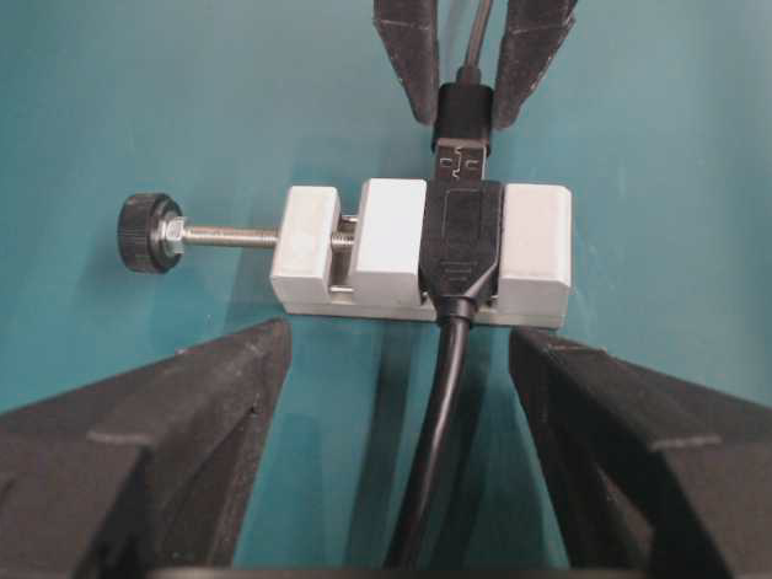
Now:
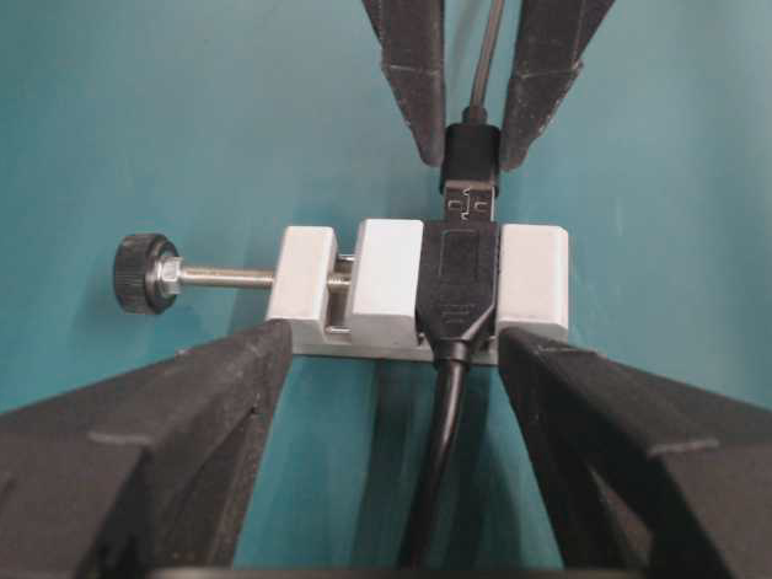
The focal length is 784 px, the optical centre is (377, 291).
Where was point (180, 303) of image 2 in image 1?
[184, 262]
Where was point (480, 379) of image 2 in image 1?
[482, 338]
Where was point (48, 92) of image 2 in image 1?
[48, 52]
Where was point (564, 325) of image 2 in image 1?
[567, 283]
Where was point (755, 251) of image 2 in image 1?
[756, 212]
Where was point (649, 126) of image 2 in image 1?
[652, 86]
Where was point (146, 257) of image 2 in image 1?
[151, 216]
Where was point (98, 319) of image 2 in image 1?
[103, 278]
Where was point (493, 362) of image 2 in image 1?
[495, 323]
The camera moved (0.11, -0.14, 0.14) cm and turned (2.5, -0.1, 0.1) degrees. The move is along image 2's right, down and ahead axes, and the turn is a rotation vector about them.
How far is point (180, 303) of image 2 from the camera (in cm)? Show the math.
Same point in image 1: (184, 262)
Lens distortion: small
Corrected for the turn = (184, 262) rotated by (-2.5, 0.1, -0.1) degrees = (186, 297)
Shift in x = 186 - 180 = 6 px, too small to triangulate
Depth ≈ 19.7 cm
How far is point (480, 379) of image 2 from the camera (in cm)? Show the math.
Same point in image 1: (482, 338)
Lens distortion: small
Corrected for the turn = (482, 338) rotated by (-2.5, 0.1, -0.1) degrees = (484, 372)
Shift in y = 372 - 379 = -7 px, too small to triangulate
Depth ≈ 17.9 cm
